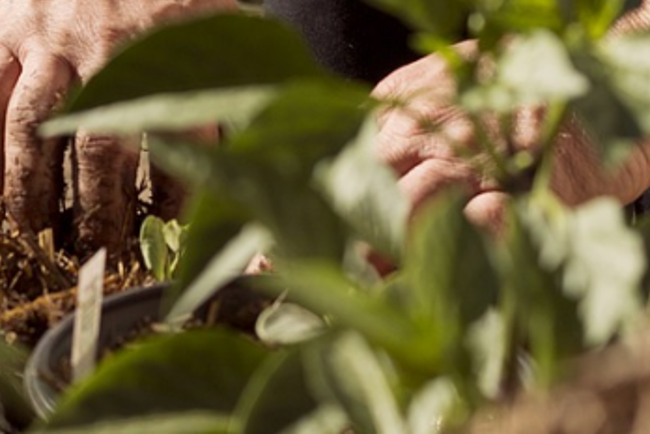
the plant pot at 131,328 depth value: 123 centimeters.
